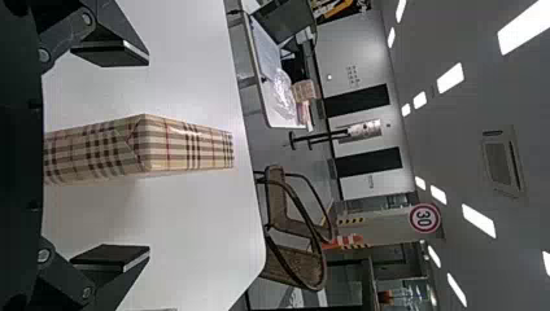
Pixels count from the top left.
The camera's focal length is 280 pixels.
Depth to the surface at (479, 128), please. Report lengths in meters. 4.030 m
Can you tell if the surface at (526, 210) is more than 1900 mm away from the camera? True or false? true
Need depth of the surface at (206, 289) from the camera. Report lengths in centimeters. 35.9 cm
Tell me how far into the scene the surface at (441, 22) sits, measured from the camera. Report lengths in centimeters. 471.1 cm
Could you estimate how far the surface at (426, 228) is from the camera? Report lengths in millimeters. 4370 mm
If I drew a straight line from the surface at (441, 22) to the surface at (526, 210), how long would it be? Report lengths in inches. 127.4 in
